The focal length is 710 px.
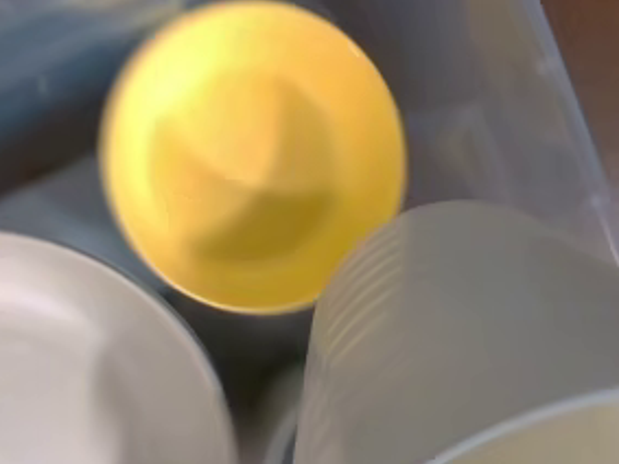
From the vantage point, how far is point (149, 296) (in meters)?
0.272

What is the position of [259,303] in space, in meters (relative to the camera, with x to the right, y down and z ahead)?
(-0.020, 0.029, 0.284)

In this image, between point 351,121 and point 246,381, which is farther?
point 246,381

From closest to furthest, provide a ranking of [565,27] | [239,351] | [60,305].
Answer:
[60,305]
[239,351]
[565,27]

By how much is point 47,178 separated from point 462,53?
187 mm

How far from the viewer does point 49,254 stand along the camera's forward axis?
0.265 meters

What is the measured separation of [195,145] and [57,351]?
4.25 inches

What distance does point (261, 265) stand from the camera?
314 mm

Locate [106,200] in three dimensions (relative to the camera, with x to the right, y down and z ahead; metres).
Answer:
(-0.094, -0.014, 0.328)

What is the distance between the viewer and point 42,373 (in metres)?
0.303

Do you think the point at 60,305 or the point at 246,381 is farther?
the point at 246,381

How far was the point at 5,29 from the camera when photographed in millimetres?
210

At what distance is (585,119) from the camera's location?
0.401 m

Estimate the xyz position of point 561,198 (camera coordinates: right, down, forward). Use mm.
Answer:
(90, -12, 258)

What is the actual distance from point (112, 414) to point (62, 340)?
41mm

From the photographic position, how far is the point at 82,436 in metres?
0.308

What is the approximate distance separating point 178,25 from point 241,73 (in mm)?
53

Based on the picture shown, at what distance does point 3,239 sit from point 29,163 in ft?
0.243

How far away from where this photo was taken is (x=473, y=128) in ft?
0.935

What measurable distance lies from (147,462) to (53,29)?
0.617 ft

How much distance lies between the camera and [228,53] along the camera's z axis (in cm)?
30.2

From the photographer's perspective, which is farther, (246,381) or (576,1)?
(576,1)

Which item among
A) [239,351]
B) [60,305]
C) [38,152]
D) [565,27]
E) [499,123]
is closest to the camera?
[499,123]
